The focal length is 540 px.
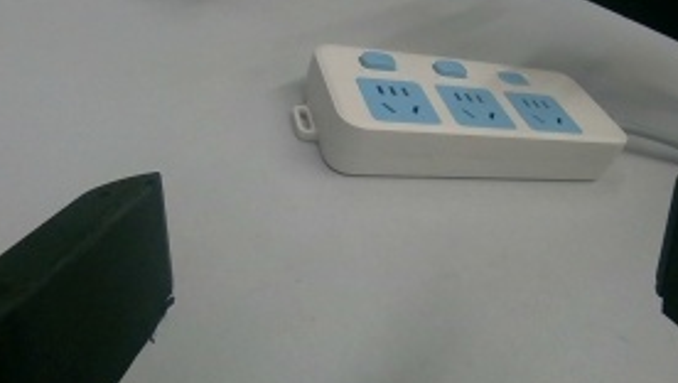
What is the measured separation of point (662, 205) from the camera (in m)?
0.293

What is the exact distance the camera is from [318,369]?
174 mm

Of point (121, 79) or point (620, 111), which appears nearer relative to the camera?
point (121, 79)

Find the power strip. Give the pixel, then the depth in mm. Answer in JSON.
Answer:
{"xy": [465, 111], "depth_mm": 254}

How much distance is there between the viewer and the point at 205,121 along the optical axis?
250mm

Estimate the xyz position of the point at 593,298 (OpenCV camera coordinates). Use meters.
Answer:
(0.109, 0.046, 0.226)

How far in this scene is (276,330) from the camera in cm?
18.1

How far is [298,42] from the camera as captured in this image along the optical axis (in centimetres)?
32.5

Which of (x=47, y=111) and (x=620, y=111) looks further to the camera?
(x=620, y=111)

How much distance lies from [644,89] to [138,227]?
1.422ft

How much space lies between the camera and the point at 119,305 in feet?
0.261

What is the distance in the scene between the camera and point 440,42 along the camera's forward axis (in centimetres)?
37.5

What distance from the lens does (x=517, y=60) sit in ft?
1.270

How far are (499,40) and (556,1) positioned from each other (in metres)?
0.157

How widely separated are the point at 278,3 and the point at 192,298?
0.785ft

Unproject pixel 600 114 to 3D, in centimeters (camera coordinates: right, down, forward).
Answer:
(14.7, -4.3, 29.0)

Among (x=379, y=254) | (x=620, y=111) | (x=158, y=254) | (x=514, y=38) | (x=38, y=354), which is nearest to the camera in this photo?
(x=38, y=354)

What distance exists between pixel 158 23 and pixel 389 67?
0.449ft
